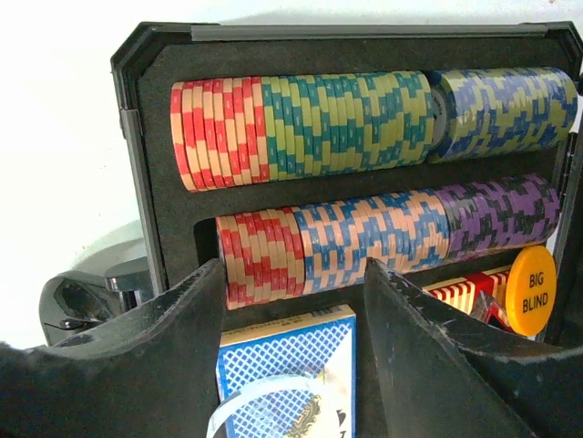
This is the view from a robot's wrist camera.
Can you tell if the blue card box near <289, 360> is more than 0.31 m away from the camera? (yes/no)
no
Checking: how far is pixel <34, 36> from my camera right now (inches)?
6 in
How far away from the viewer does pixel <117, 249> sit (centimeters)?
20 cm
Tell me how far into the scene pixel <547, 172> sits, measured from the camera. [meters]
0.20 m
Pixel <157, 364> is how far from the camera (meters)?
0.07 m
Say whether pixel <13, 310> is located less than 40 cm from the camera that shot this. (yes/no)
yes
